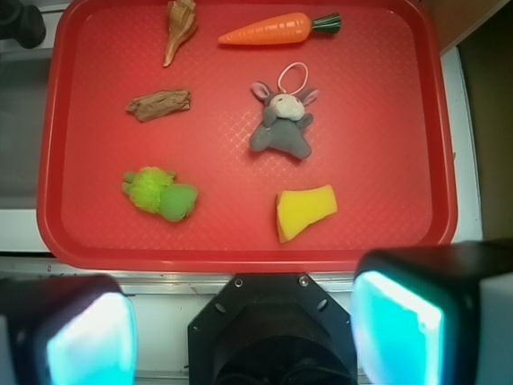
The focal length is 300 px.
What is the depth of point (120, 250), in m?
0.28
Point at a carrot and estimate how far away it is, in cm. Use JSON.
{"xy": [274, 29], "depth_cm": 29.5}
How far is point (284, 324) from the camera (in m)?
0.22
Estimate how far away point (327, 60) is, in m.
0.31
